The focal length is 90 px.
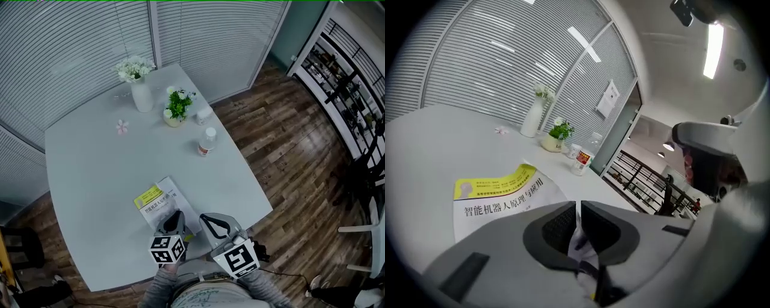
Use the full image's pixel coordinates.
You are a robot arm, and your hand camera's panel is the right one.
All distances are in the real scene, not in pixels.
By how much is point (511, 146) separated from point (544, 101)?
0.313 m

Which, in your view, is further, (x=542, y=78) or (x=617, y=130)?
(x=617, y=130)

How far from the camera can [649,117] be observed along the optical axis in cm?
197.2

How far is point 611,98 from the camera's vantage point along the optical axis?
1.168 metres

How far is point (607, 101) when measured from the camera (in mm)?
1153

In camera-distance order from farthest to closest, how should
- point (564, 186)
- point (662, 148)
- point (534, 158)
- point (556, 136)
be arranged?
point (662, 148) → point (556, 136) → point (534, 158) → point (564, 186)

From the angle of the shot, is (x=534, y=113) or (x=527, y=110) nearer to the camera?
(x=534, y=113)

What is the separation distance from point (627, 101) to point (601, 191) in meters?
2.816

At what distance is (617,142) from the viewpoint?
2315 millimetres

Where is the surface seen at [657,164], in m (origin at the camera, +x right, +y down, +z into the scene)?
(4.752, 0.603, 4.327)

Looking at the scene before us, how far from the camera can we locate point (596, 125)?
132.9 centimetres

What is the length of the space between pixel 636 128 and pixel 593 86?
5.004m

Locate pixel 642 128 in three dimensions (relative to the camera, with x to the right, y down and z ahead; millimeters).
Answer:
(3659, -1436, 4371)

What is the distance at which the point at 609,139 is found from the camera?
2.446 meters

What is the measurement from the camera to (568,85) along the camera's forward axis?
77.0 cm

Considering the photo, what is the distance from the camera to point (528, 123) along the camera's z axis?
476 mm

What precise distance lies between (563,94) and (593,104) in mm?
440
